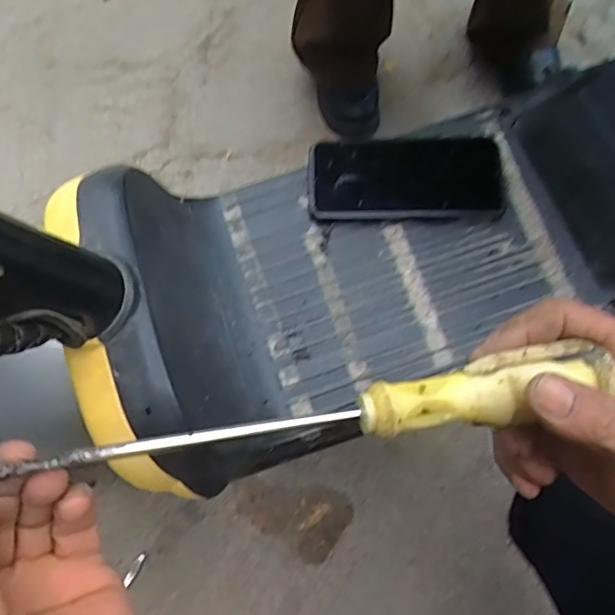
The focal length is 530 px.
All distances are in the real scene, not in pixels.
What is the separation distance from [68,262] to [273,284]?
201 mm

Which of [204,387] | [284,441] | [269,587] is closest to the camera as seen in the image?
[204,387]

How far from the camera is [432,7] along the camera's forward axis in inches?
36.08

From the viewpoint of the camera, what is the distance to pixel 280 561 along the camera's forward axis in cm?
67.6

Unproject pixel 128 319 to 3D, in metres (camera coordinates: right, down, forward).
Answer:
(-0.106, 0.007, 0.310)

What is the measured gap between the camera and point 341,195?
456 millimetres

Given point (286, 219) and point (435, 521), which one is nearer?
point (286, 219)

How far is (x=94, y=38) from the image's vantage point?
0.93m

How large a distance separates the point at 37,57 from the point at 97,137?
21.1 centimetres

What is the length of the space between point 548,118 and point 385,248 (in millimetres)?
183

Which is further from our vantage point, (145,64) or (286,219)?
(145,64)

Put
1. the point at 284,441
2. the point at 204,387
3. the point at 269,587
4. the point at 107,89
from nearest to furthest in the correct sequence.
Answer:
the point at 204,387 → the point at 284,441 → the point at 269,587 → the point at 107,89

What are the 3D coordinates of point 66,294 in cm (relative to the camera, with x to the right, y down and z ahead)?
(-12.7, -0.7, 27.4)

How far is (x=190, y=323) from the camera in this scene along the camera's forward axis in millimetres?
374

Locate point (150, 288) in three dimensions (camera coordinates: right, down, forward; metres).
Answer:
(-0.098, -0.012, 0.326)

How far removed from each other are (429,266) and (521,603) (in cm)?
48.3

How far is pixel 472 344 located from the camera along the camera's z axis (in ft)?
1.38

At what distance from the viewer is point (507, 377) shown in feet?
0.72

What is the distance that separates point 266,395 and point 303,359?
41mm

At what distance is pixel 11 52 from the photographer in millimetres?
930

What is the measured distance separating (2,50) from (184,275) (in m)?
0.82

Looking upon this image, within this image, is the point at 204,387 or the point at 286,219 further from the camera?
the point at 286,219

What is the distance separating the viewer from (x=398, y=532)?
0.69 m
